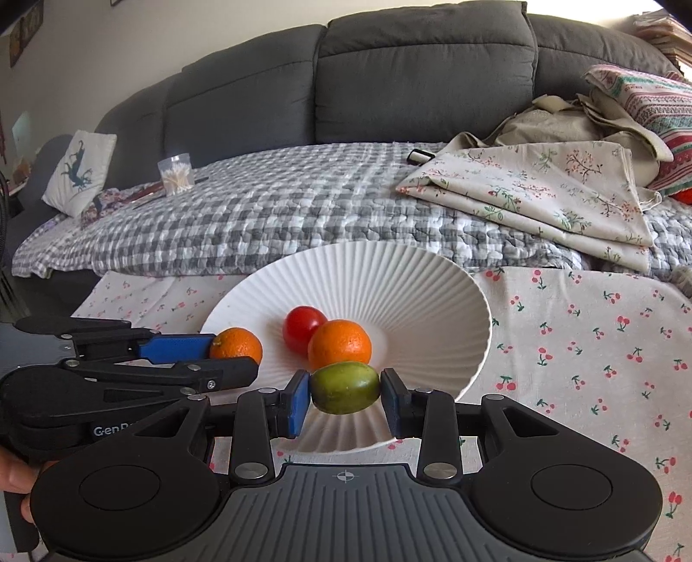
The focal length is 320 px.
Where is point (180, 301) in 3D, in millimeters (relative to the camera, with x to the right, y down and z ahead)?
(-203, 4, 357)

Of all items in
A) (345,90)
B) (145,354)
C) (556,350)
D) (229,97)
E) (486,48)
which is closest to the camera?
(145,354)

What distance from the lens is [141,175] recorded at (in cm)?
96.5

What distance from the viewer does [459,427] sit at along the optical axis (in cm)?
8.7

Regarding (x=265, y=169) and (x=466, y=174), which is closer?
(x=466, y=174)

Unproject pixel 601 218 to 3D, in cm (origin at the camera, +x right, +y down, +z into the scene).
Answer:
(28.1, -8.8, 26.7)

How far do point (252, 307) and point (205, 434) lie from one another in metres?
0.20

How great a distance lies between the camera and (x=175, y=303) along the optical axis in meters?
0.36

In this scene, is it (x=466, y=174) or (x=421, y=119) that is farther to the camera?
(x=421, y=119)

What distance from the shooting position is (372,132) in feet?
2.32

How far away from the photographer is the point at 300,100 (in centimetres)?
76.6

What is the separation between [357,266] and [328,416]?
0.15 m

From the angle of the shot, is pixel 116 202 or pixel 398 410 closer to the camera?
pixel 398 410

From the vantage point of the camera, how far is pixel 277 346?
25.2 cm

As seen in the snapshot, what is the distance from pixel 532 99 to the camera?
0.56 meters

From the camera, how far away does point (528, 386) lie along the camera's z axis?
0.632 ft

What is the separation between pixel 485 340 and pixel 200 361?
0.16 m

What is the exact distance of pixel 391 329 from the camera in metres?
0.25

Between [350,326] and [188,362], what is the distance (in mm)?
108

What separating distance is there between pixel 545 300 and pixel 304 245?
0.822ft

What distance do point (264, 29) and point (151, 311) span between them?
1.10 metres

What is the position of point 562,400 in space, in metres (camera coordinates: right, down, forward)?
(0.145, 0.069, 0.175)

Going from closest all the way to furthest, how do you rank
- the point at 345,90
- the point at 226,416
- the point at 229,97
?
the point at 226,416, the point at 345,90, the point at 229,97
